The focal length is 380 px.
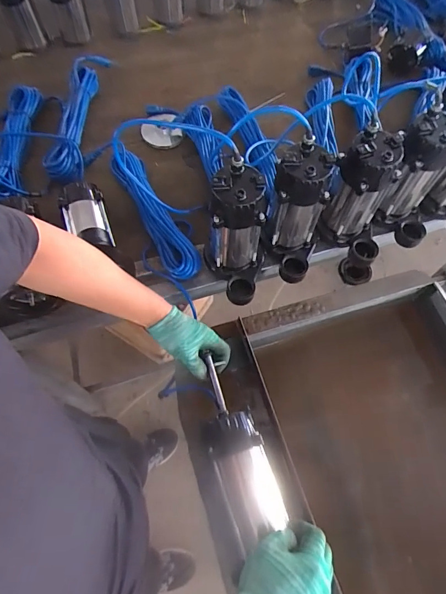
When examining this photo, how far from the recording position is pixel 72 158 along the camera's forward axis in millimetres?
898

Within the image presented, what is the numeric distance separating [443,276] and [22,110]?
158.1 cm

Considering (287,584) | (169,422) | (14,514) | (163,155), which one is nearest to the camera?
(14,514)

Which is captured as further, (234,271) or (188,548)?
(188,548)

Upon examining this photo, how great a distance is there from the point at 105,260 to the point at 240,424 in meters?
0.33

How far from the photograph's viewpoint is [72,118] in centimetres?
103.5

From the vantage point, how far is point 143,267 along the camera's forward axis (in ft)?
2.64

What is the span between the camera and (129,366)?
148.6cm

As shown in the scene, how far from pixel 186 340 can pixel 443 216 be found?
0.67 meters

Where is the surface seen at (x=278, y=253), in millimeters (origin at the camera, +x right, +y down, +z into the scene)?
(117, -91, 808)

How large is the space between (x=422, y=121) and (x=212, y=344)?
53.6 cm

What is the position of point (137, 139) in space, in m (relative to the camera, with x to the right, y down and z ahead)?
(-0.221, -0.410, 0.996)

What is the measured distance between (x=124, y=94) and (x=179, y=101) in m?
0.16

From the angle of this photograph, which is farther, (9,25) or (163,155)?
(9,25)

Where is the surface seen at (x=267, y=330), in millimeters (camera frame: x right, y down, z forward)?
(90, 67, 771)

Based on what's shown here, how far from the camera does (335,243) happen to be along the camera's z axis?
83.1 centimetres

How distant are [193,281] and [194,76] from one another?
2.758 feet

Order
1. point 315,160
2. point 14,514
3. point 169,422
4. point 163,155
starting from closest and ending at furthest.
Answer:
point 14,514 → point 315,160 → point 163,155 → point 169,422

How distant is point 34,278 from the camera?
50.2 cm

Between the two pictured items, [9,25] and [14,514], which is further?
[9,25]

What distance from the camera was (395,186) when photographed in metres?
0.77

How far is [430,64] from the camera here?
3.528 feet

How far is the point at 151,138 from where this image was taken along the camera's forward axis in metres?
0.98
